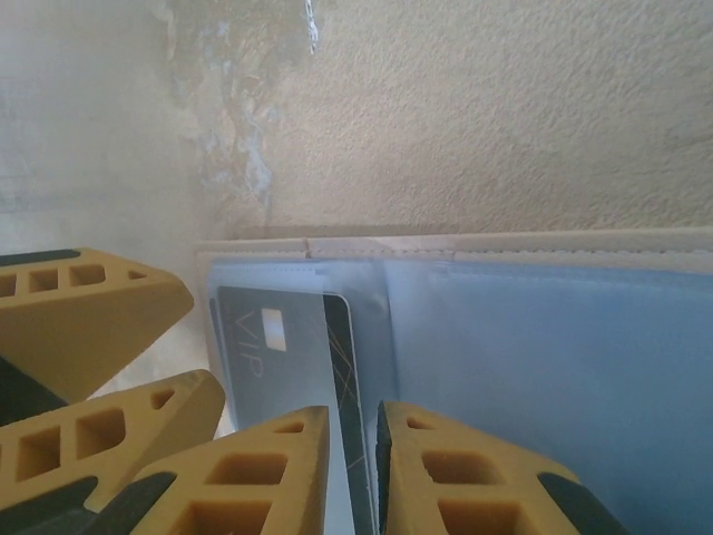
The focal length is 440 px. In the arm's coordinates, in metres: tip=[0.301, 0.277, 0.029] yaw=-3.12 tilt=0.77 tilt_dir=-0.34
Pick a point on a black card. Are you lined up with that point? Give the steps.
Black card: pixel (274, 346)
Where the gripper would land if it went straight down: (395, 399)
Gap right in the picture: about -0.039 m
Gap up in the picture: about 0.005 m
Picture right, in the arm's axes = (cos(yaw), sin(yaw)) = (cos(-3.12), sin(-3.12)) = (-1.000, -0.022)
Picture up, in the arm's axes = (-sin(yaw), cos(yaw)) = (0.022, -1.000)
Move = gap right * picture right + gap up * picture up = -0.039 * (-1.000, -0.022) + 0.005 * (0.022, -1.000) = (0.039, -0.004) m
Goal = tip + move = (0.301, 0.277) + (0.039, -0.004) = (0.340, 0.273) m
Distance to move = sqrt(0.039^2 + (-0.004)^2) = 0.039 m
Lined up (within 0.02 m)? 0.039 >= 0.02, so no
